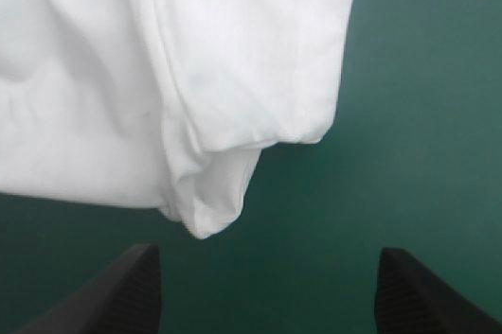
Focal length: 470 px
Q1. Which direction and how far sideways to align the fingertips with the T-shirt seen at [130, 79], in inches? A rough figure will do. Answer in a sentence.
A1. The lateral shift required before the jaws line up with the T-shirt seen at [130, 79] is 2 inches left.

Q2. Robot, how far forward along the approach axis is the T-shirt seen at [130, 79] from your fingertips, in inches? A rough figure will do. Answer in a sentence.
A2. In the gripper's forward direction, the gap from the tips to the T-shirt seen at [130, 79] measures 4 inches.

